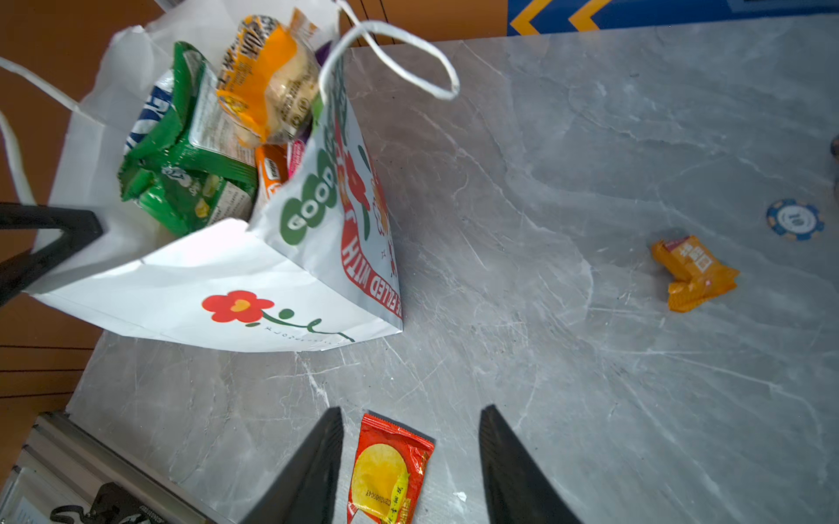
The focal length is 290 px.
Query: Suppose the small orange packet at (691, 274) stays put and the red packet at (387, 472) is blown toward it. Would the red packet at (387, 472) drift to the right in the photo?
Result: yes
Query: If the image were rotated by 180 degrees, would the red packet at (387, 472) lie to the left or right of the small orange packet at (691, 274)?
Result: right
Query: If a scanner read this picture from top to bottom, which of the red packet at (387, 472) or the small orange packet at (691, 274) would get scanned last?
Result: the red packet
